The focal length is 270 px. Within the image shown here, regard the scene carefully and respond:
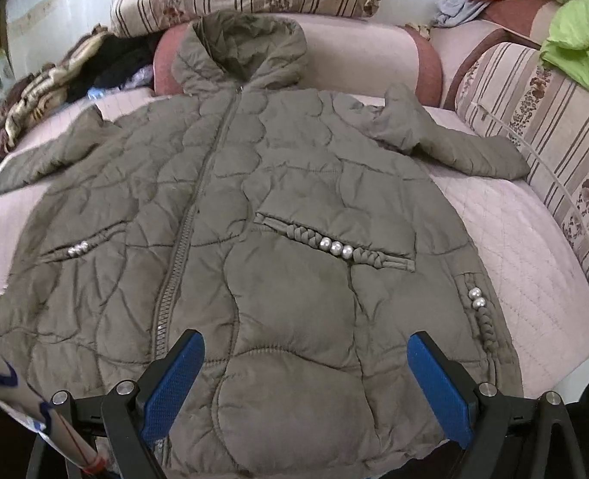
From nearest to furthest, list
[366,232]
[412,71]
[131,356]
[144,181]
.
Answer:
[131,356], [366,232], [144,181], [412,71]

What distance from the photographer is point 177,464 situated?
9.6 cm

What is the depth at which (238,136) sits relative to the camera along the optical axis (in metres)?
0.331

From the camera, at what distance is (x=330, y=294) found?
169 mm

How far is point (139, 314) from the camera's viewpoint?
0.478 feet

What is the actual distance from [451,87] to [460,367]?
0.781m

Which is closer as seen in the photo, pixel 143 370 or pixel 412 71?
pixel 143 370

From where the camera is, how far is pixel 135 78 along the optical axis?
533mm

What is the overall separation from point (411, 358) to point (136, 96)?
753 mm

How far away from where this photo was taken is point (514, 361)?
4.96 inches

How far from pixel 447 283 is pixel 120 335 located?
0.759 ft

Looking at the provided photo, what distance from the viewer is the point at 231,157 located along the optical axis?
0.285m

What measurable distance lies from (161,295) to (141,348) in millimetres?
39

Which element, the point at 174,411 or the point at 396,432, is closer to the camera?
the point at 174,411

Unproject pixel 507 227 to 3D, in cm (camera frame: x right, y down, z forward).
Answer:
(29.7, -2.3, 28.3)

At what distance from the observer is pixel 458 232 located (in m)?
0.198

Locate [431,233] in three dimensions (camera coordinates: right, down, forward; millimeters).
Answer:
(119, -7, 209)

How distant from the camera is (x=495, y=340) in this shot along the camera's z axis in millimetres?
136

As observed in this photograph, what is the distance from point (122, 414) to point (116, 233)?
18.8 cm

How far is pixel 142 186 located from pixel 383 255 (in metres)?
0.243

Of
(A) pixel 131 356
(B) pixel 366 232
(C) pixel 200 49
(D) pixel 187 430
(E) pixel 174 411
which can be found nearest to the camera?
(E) pixel 174 411

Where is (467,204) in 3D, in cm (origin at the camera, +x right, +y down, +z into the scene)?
(23.6, -5.2, 30.5)
